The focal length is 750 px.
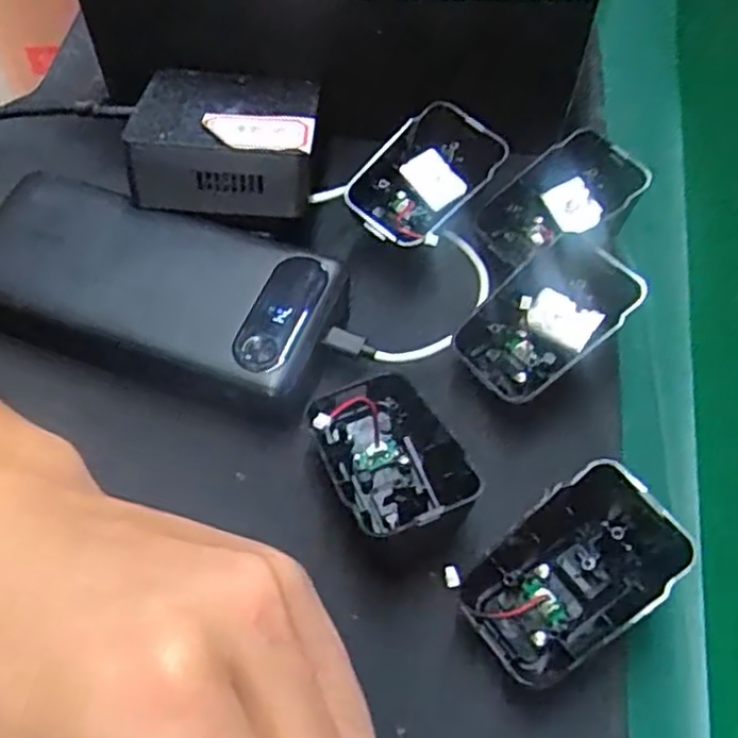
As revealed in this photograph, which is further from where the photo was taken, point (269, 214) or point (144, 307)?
point (269, 214)

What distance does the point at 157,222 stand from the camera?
0.328 meters

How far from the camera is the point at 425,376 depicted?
0.306 m

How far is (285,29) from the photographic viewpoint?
336 millimetres

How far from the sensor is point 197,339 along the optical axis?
0.959 ft

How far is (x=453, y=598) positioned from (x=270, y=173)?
182 millimetres

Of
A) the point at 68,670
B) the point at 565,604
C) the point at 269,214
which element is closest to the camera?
the point at 68,670

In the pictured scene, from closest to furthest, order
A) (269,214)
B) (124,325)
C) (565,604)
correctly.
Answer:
(565,604)
(124,325)
(269,214)

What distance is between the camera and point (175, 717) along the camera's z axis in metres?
0.121

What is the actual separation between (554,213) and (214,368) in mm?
164

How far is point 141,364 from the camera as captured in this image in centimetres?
30.0

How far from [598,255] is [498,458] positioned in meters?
0.090

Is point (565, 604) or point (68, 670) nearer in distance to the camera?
point (68, 670)

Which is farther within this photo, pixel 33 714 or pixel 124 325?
pixel 124 325

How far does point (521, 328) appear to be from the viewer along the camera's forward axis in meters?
0.304

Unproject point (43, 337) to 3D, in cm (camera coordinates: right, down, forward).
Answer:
(-13.3, -1.3, 30.8)

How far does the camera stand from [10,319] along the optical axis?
30.6cm

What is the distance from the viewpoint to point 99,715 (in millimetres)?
122

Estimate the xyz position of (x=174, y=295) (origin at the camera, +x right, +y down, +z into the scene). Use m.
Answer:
(-0.078, -0.030, 0.301)

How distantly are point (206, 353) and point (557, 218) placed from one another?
0.165 meters

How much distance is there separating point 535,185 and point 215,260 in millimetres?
142

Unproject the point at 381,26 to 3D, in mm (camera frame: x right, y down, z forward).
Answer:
(5, -148, 325)

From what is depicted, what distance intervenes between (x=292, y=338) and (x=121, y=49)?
17.8cm
